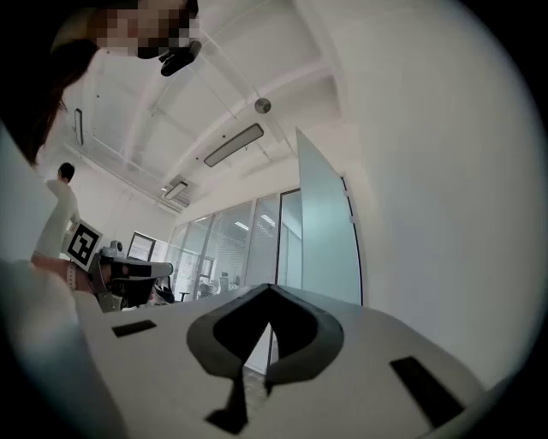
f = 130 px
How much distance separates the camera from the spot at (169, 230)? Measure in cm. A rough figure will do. 390 centimetres
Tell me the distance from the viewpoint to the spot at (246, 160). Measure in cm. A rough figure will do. 300 centimetres
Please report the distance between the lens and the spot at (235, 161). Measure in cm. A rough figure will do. 311 centimetres
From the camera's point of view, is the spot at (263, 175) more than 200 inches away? no
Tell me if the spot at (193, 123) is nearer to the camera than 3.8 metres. yes
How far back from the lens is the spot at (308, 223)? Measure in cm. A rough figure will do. 62 centimetres
